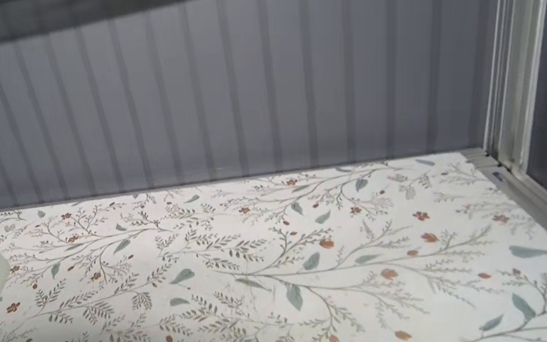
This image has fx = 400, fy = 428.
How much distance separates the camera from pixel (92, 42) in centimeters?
roughly 58.3 centimetres

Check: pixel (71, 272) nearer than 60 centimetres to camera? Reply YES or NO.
YES

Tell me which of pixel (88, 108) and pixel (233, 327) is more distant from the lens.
pixel (88, 108)

